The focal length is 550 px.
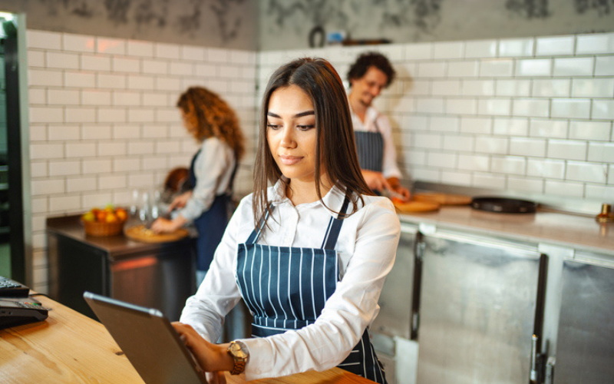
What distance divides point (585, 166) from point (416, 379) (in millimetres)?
1611

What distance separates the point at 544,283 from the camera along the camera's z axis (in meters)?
2.71

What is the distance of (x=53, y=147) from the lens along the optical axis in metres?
3.47

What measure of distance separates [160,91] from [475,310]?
2.63 metres

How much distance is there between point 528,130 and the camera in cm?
342

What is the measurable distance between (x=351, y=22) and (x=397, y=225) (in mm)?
3000

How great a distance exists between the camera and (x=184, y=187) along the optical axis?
3.87m

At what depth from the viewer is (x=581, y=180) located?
3.27 metres

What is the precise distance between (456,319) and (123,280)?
1.90 m

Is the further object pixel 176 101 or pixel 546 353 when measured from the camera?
pixel 176 101

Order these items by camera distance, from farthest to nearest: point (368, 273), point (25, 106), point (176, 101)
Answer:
point (176, 101) > point (25, 106) > point (368, 273)

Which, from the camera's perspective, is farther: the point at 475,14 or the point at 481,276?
the point at 475,14

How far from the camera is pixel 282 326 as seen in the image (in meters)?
1.57

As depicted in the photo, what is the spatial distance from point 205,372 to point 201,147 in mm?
2366

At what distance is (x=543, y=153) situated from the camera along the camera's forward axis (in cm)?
338

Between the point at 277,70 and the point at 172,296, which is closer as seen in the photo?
the point at 277,70

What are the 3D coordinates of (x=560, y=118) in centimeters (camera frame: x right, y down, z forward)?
(153, -44, 329)

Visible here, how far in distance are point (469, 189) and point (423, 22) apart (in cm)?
119

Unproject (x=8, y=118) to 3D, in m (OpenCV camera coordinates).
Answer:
(-1.79, -0.44, 3.29)

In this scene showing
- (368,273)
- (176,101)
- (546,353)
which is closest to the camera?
(368,273)

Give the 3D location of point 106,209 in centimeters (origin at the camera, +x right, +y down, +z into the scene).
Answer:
(-128, 11, 347)

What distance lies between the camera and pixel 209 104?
339 centimetres

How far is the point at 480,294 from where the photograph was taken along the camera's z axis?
9.45ft
